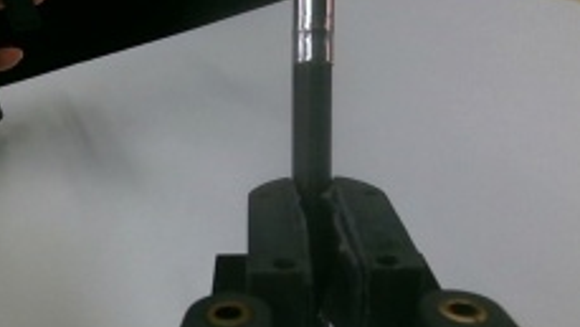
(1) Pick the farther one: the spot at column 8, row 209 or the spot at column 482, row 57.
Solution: It would be the spot at column 482, row 57.
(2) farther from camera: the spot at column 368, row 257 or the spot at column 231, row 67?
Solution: Probably the spot at column 231, row 67.
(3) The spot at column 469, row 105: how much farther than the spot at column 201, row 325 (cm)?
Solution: 27.8 cm.
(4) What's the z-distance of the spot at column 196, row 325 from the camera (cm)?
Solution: The spot at column 196, row 325 sits about 6.5 cm away.
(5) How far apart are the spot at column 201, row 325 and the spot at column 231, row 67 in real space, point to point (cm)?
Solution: Just about 38.4 cm.
